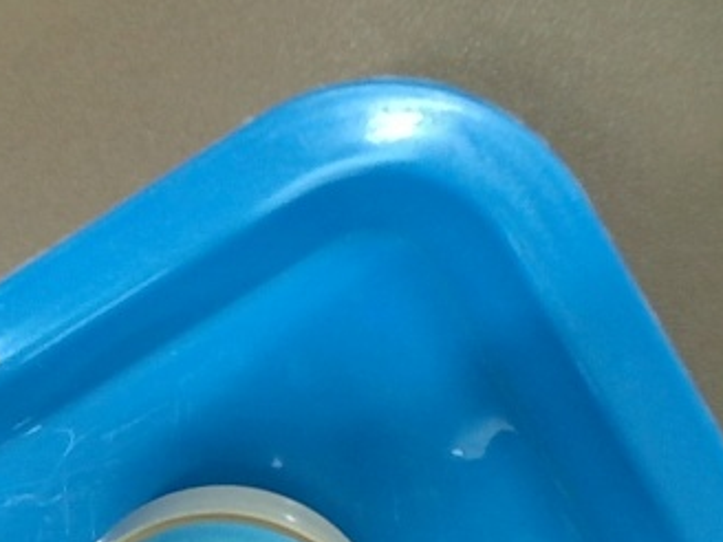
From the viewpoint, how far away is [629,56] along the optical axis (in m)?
0.17

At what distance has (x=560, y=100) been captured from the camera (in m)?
0.17

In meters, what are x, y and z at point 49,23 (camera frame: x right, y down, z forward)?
(-0.061, -0.048, 0.165)

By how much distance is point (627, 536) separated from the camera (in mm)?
158

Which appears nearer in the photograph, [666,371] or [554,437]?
[666,371]

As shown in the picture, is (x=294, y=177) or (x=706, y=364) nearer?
(x=294, y=177)

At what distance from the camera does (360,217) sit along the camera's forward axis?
6.15 inches

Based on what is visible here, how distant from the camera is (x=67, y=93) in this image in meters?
0.17

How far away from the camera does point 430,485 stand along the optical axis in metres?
0.17

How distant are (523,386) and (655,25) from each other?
0.07 metres

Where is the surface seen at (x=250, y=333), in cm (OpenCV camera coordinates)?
(-2.2, 1.2, 16.7)

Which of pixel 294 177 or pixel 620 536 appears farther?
pixel 620 536

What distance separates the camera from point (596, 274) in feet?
0.46

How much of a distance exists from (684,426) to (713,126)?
6.2 cm

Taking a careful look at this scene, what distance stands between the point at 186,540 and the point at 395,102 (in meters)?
0.08

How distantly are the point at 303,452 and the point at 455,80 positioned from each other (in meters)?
0.08

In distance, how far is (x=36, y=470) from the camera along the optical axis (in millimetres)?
166

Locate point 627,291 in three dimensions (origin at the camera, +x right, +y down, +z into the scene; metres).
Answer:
(0.042, 0.004, 0.140)

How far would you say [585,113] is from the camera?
0.558ft

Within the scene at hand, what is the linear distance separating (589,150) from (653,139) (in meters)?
0.01

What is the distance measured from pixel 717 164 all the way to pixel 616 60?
0.091 ft
